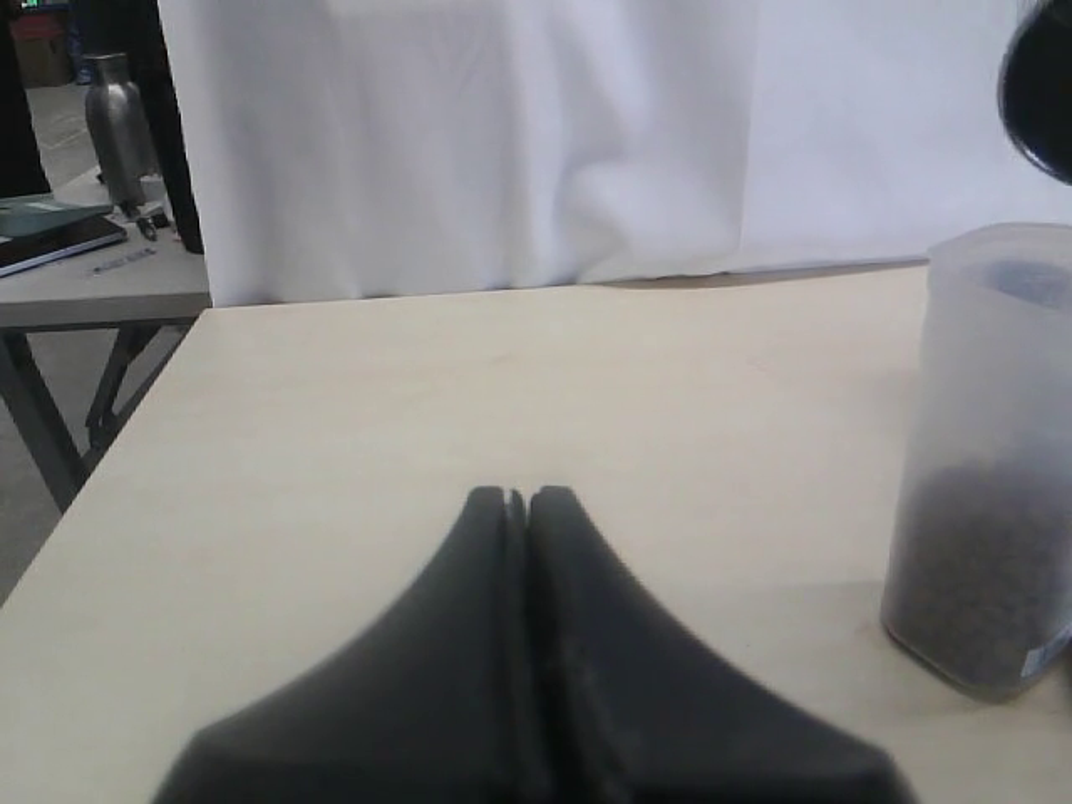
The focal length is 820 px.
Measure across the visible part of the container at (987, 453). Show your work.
Physical span ~ 16.9 cm
Edges: (976, 231), (976, 695)
Span in the image = 695 - 231 = 464 px
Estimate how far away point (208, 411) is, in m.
0.529
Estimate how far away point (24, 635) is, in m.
0.367
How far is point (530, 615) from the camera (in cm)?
10.6
